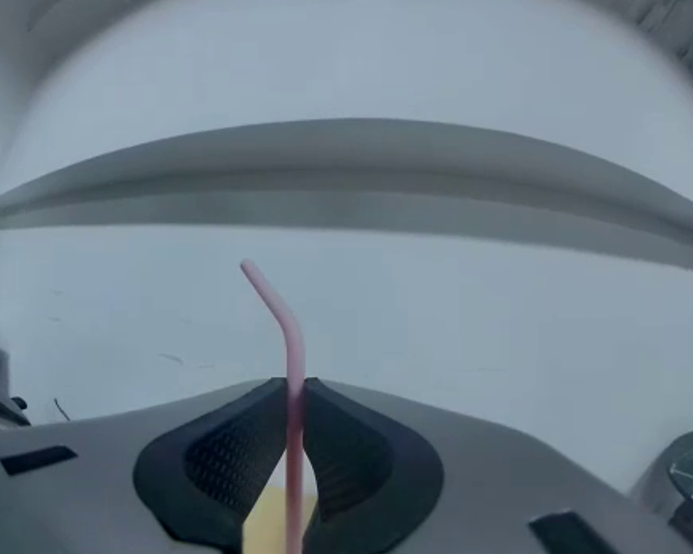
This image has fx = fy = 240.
What distance is the spot at pixel (360, 370) from the camera at? Use centimetres. Format: JSON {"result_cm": 47.1}
What distance is the spot at pixel (435, 323) from the camera at? Use centimetres. Format: JSON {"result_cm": 48.1}
What distance is the spot at pixel (481, 226) from the camera at? Use centimetres. Format: JSON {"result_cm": 50.8}
What distance is the spot at pixel (333, 234) from the camera at? Use centimetres. Format: JSON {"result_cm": 51.1}
What distance is the spot at pixel (381, 56) from the camera at? Use centimetres. Format: JSON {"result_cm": 39.9}
